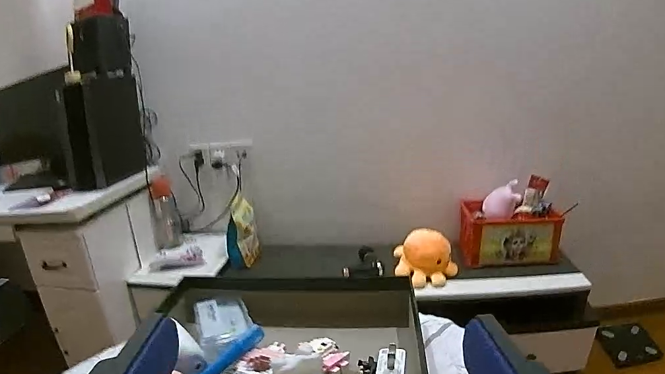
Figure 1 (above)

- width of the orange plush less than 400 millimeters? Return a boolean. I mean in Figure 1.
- true
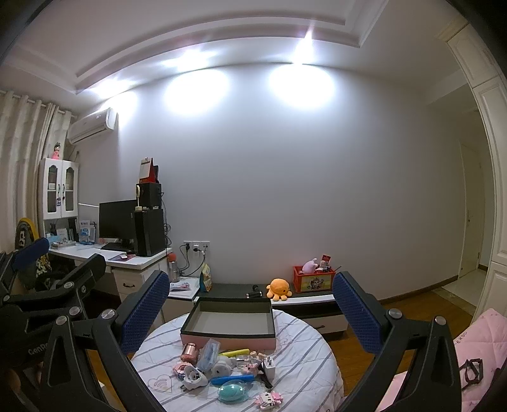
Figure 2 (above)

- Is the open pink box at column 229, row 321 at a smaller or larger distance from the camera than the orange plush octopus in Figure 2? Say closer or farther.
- closer
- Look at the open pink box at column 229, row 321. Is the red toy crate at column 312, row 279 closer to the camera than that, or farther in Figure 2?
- farther
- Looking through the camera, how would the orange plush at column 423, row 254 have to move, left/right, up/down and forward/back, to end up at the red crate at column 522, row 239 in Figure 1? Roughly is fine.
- 338 millimeters right / 36 millimeters up / 24 millimeters forward
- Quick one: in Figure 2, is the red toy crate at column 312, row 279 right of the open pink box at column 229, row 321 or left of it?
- right
